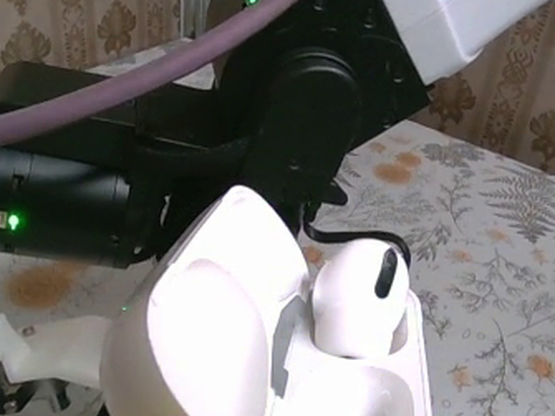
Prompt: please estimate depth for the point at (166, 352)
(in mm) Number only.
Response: 65

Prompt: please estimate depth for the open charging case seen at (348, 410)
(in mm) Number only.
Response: 83

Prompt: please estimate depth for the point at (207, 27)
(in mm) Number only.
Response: 245

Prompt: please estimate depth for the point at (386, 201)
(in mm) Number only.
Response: 630

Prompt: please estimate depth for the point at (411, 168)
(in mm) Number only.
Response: 690

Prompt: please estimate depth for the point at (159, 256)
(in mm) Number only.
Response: 264

